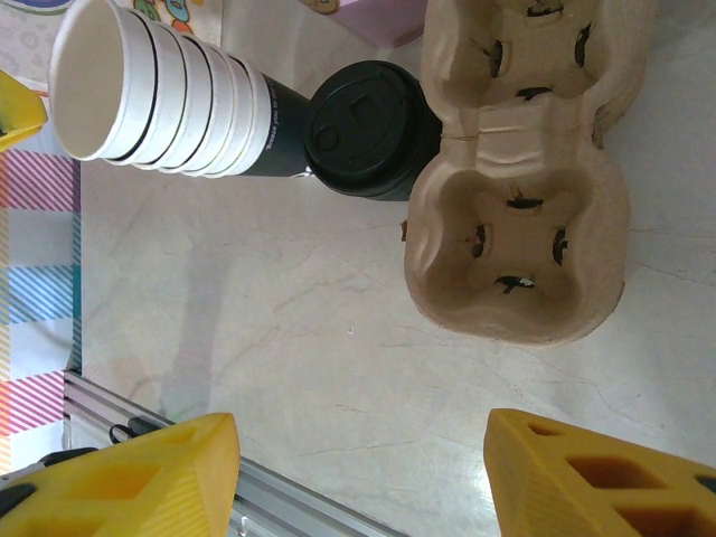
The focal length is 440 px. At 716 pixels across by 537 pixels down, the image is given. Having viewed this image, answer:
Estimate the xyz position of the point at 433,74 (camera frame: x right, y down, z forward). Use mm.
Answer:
(45, -109, 245)

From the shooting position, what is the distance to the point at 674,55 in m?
0.248

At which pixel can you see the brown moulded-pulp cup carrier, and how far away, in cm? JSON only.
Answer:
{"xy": [520, 168], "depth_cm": 22.2}

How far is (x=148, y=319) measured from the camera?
57.5 centimetres

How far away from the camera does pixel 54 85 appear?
254 millimetres

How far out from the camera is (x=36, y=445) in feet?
2.314

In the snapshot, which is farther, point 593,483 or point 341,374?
point 341,374

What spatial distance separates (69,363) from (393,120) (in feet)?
2.390

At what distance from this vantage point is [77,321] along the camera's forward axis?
2.420 feet

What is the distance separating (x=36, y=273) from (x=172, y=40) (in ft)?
1.999

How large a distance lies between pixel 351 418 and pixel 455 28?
1.018 feet

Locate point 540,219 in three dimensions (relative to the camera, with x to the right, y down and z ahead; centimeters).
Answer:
(10.8, -2.9, 25.1)

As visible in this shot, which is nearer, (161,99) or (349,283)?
(161,99)

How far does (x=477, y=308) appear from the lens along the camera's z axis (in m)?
0.237

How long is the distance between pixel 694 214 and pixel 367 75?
0.680 ft

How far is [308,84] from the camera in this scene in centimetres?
40.2

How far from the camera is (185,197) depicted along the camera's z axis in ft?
1.694

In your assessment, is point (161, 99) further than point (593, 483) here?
Yes
